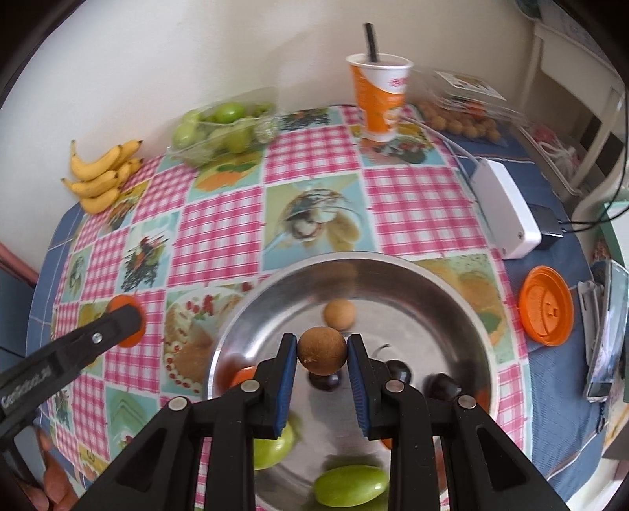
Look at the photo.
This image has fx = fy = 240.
Of the white box at (505, 208) and the small brown longan at (322, 351), which sits deeper in the scene? the white box
Pixel (366, 388) is less than 10 cm from camera, true? Answer yes or no. yes
i need the depth for the steel bowl at (448, 291) roughly 16.9 cm
Between pixel (346, 423) and pixel (502, 135), which is at greater depth? pixel (502, 135)
Give me the range from the camera to pixel (434, 89). roughly 23.2 cm
Depth reading at pixel (370, 310)? roughly 20.3 cm
Give the depth of pixel (313, 368) relative to the camera. roughly 11.2 cm
Camera distance of pixel (315, 449)? roughly 16.4 cm
